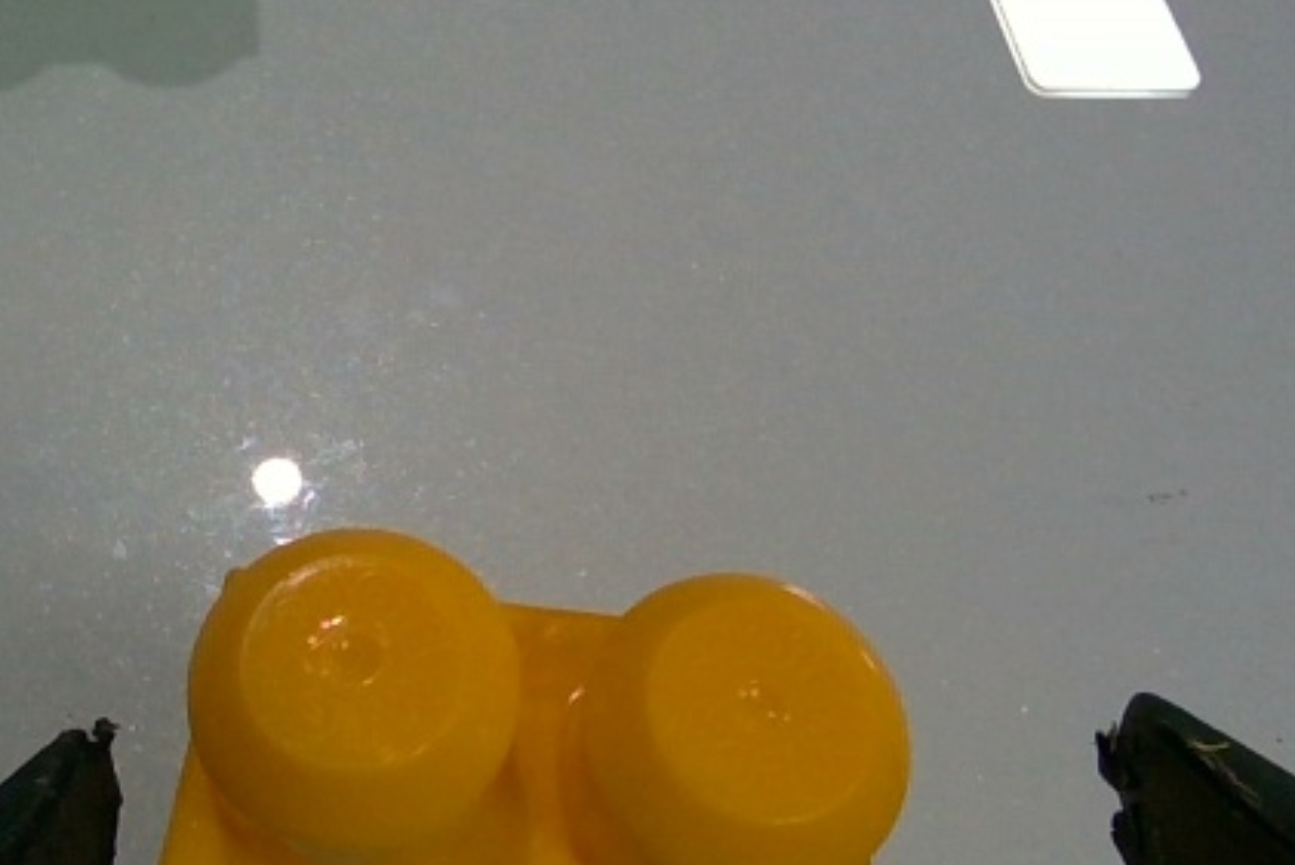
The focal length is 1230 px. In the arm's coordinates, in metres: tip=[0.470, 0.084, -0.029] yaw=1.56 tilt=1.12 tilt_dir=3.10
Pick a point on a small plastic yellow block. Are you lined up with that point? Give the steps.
Small plastic yellow block: at (447, 780)
Going straight down, the gripper lands at: (578, 711)
Gap right in the picture ≈ -0.011 m
Gap up in the picture ≈ -0.007 m
Picture right, in the arm's axes = (cos(yaw), sin(yaw)) = (cos(1.56), sin(1.56)) = (0.011, 1.000)
Picture up, in the arm's axes = (-sin(yaw), cos(yaw)) = (-1.000, 0.011)
Move = gap right × picture right + gap up × picture up = -0.011 × (0.011, 1.000) + (-0.007) × (-1.000, 0.011) = (0.007, -0.011) m
New position = tip + move = (0.470, 0.084) + (0.007, -0.011) = (0.477, 0.073) m
Length of the move = √(0.007² + (-0.011)²) = 0.013 m
Lined up (within 0.02 m)? 0.013 < 0.02, so yes
